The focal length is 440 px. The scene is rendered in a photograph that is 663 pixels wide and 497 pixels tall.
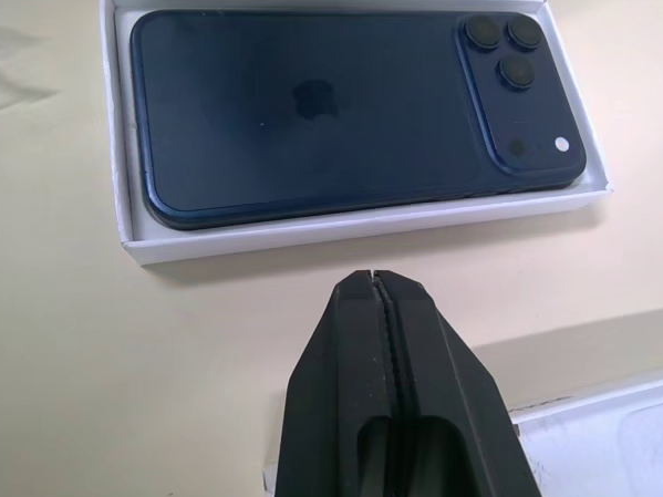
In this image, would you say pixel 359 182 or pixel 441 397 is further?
pixel 359 182

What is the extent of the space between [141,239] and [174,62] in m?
0.059

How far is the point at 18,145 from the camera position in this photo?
0.144 m

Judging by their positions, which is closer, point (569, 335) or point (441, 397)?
point (441, 397)

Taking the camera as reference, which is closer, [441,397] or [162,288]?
[441,397]

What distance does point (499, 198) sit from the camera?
0.159 metres

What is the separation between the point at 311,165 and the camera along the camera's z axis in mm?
142

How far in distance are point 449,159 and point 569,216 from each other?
56mm

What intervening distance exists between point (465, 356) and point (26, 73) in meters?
0.172

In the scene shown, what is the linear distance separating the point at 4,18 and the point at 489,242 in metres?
0.193

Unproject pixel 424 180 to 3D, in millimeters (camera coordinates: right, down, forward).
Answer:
(32, -23, 150)

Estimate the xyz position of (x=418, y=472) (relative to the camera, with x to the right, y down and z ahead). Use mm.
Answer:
(13, 32, 62)

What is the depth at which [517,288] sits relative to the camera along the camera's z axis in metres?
0.157

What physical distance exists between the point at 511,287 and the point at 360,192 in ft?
0.216

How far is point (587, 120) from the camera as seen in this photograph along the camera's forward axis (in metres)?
0.175

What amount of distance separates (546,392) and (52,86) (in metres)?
0.200

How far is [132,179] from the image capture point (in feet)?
0.447

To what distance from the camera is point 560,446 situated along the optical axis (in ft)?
0.452

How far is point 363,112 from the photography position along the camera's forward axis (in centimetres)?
15.2

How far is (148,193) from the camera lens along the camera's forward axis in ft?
0.427

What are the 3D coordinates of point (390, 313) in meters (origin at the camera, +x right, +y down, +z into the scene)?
(0.010, 0.011, 0.075)
